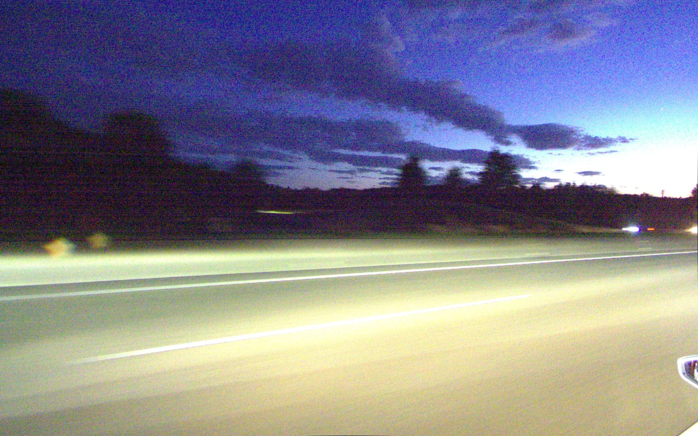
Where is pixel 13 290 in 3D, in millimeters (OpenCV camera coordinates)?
(-6174, 1228, 6540)

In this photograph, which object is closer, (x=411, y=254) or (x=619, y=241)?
(x=411, y=254)

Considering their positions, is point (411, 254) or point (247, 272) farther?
point (411, 254)

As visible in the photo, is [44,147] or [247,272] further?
[44,147]

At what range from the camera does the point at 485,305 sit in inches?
247

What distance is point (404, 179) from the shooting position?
52.6m

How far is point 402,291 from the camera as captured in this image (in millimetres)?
7210

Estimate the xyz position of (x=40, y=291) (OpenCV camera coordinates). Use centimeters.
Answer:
(-562, 124, 647)

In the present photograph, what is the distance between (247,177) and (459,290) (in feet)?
158

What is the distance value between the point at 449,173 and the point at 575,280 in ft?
166

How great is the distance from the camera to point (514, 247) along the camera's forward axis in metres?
15.0

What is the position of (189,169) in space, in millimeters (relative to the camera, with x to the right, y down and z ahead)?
(-19902, -5986, 43975)

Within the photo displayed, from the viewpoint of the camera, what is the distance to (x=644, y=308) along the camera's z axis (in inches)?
255

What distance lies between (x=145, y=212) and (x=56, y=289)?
3030 centimetres

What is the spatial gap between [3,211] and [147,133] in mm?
17982

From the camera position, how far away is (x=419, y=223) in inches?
1575

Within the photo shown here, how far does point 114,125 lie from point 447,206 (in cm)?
4307

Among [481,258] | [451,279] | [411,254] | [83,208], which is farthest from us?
[83,208]

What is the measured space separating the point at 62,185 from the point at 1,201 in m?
3.81

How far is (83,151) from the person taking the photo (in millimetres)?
31899

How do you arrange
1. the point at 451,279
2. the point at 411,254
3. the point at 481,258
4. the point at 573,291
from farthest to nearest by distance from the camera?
the point at 481,258
the point at 411,254
the point at 451,279
the point at 573,291

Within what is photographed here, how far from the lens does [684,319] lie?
223 inches

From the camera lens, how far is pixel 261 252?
31.0 ft
